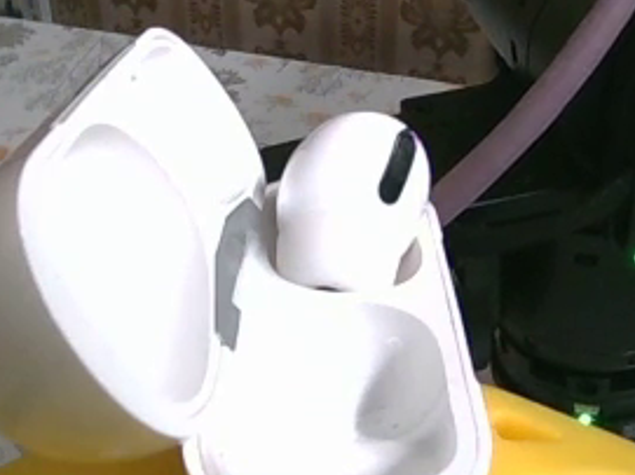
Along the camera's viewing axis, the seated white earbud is 9 centimetres out.
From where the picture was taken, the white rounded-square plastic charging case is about 6 centimetres away.
